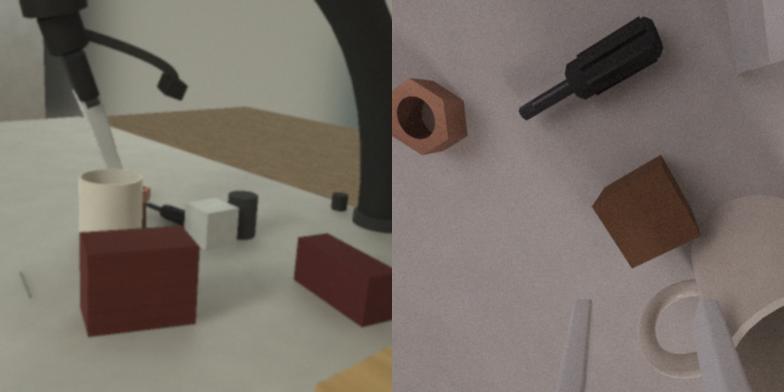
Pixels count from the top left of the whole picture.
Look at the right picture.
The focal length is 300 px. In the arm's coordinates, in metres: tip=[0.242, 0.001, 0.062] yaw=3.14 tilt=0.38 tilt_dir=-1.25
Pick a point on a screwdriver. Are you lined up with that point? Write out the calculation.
Screwdriver: pixel (603, 65)
Going straight down, the gripper lands at: (648, 253)
Error right in the image: about -0.026 m
Error up in the image: about 0.096 m
Image right, in the arm's axes = (cos(yaw), sin(yaw)) = (cos(3.14), sin(3.14)) = (-1.000, 0.002)
Image up, in the arm's axes = (-sin(yaw), cos(yaw)) = (-0.002, -1.000)
Move = error right * image right + error up * image up = -0.026 * (-1.000, 0.002) + 0.096 * (-0.002, -1.000) = (0.026, -0.096) m
New position = tip + move = (0.242, 0.001) + (0.026, -0.096) = (0.268, -0.095) m
Distance to move = sqrt(0.026^2 + (-0.096)^2) = 0.099 m
Lined up (within 0.02 m)? 0.099 >= 0.02, so no
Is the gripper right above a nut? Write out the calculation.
Nut: pixel (412, 121)
Going straight down, the gripper lands at: (648, 253)
Error right in the image: about -0.153 m
Error up in the image: about 0.068 m
Image right, in the arm's axes = (cos(yaw), sin(yaw)) = (cos(3.14), sin(3.14)) = (-1.000, 0.002)
Image up, in the arm's axes = (-sin(yaw), cos(yaw)) = (-0.002, -1.000)
Move = error right * image right + error up * image up = -0.153 * (-1.000, 0.002) + 0.068 * (-0.002, -1.000) = (0.153, -0.068) m
New position = tip + move = (0.242, 0.001) + (0.153, -0.068) = (0.395, -0.067) m
Distance to move = sqrt(0.153^2 + (-0.068)^2) = 0.167 m
Lined up (within 0.02 m)? 0.167 >= 0.02, so no
